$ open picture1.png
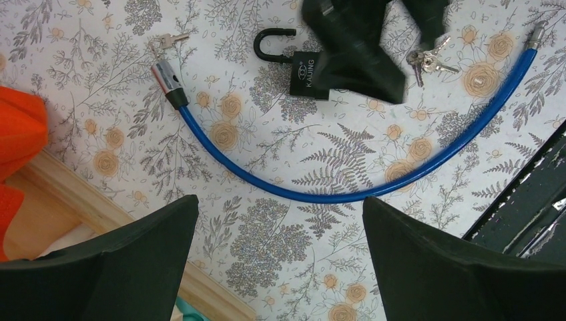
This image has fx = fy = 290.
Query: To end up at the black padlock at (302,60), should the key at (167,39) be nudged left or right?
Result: right
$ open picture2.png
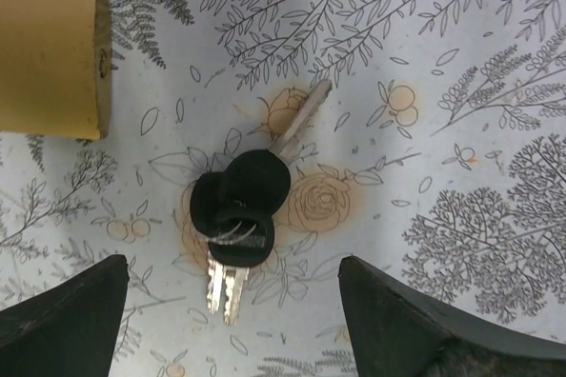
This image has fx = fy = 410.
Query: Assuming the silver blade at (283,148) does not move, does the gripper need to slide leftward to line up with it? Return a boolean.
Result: false
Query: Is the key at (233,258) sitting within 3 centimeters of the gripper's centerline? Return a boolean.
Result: true
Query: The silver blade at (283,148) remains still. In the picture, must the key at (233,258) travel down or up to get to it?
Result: up
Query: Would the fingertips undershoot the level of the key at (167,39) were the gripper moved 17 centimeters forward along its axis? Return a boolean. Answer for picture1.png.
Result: true
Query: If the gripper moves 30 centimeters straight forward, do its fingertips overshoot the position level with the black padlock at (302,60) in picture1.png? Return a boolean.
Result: true
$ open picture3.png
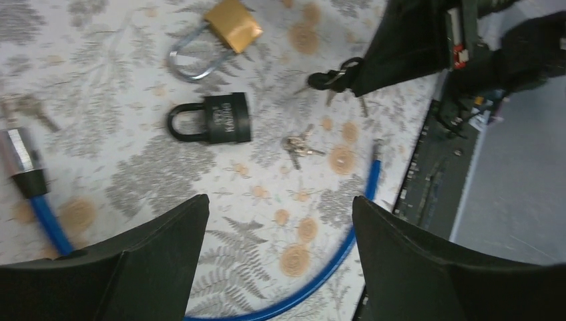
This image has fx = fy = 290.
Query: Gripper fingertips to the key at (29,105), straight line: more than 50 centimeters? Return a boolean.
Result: false
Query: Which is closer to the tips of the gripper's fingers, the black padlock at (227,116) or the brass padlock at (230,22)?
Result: black padlock
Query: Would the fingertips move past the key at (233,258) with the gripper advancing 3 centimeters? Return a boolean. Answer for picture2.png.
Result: true
